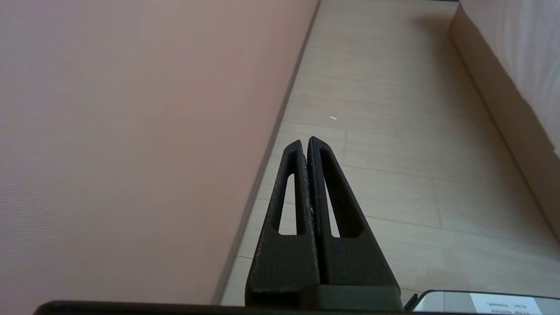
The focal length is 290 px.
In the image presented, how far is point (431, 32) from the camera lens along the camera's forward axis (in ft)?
5.637

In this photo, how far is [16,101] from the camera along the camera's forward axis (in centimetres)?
17.9

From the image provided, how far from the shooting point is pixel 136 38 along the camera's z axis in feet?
0.914

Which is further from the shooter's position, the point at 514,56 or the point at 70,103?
the point at 514,56

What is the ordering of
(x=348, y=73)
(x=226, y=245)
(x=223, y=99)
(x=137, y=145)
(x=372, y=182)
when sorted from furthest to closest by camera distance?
(x=348, y=73) > (x=372, y=182) > (x=226, y=245) > (x=223, y=99) > (x=137, y=145)

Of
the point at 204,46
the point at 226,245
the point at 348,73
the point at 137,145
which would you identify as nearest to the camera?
the point at 137,145

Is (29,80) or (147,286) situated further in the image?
(147,286)

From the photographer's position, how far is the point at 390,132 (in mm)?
1100

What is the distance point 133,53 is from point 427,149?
40.28 inches

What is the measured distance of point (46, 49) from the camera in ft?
0.631

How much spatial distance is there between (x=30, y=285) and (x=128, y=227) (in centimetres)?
10.5

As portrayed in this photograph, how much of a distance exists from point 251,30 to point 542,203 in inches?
38.05

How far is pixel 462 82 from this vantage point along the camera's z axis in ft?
4.388

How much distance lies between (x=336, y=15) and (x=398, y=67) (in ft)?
2.333

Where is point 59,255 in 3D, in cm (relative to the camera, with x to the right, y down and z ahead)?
(-17.7, 7.5, 22.8)

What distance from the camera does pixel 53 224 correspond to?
21.8 centimetres

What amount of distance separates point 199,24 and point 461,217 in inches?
34.08

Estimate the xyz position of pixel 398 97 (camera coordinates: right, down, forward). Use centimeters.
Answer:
(52.4, -28.3, 125.9)

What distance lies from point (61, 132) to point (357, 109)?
3.670 feet

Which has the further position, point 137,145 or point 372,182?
point 372,182

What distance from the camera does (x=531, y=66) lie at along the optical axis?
0.735 m

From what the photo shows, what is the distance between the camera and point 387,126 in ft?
3.704

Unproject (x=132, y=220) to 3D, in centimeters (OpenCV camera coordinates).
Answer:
(-16.3, 6.5, 31.6)
